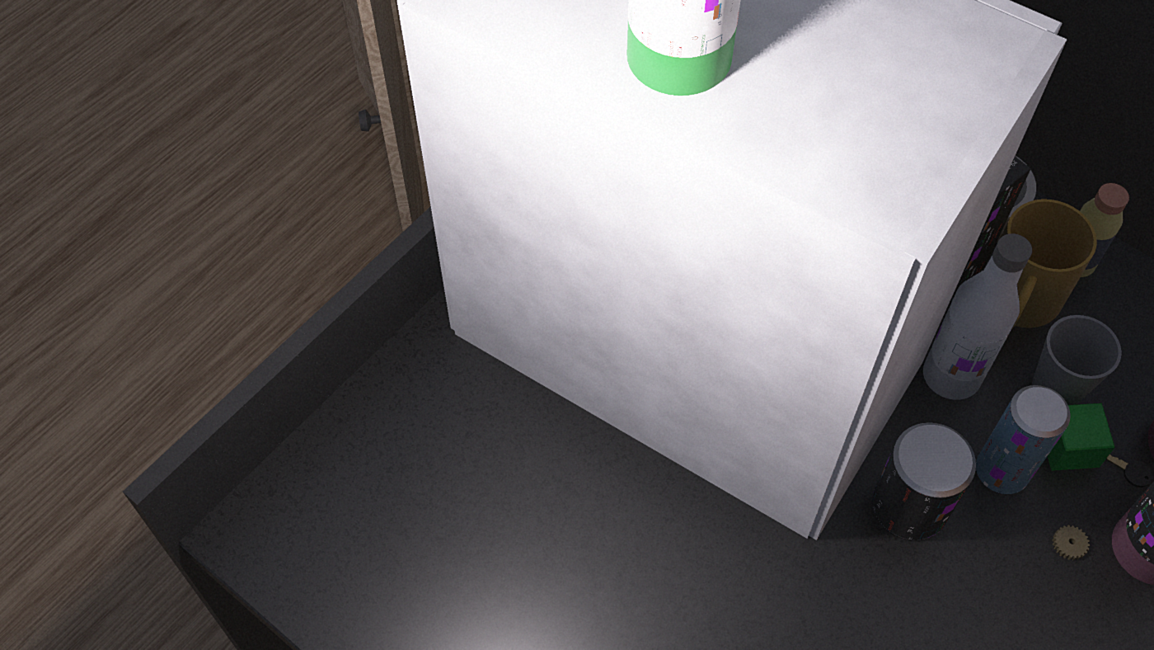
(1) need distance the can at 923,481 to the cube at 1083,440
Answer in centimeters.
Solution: around 20 centimeters
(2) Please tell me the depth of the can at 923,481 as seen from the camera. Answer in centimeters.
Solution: around 120 centimeters
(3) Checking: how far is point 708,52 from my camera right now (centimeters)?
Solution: around 92 centimeters
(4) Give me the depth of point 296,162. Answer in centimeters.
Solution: around 236 centimeters
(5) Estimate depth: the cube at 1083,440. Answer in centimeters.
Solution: around 129 centimeters
